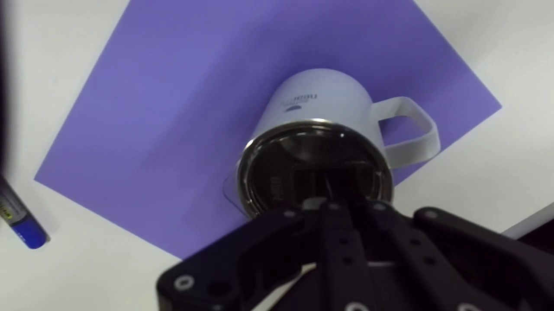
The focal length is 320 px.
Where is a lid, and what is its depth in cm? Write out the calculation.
Pixel: (310, 159)
Edges: (237, 173), (382, 156)
Span in pixels = sqrt((382 - 237)**2 + (173 - 156)**2) = 146 px
Physical span ~ 7.9 cm
Depth = focal length * physical span / span in pixels = 320 * 7.9 / 146 = 17.3 cm
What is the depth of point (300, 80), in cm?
22.8
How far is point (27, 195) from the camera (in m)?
0.32
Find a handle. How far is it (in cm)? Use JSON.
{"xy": [416, 150], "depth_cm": 19.2}
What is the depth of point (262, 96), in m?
0.26
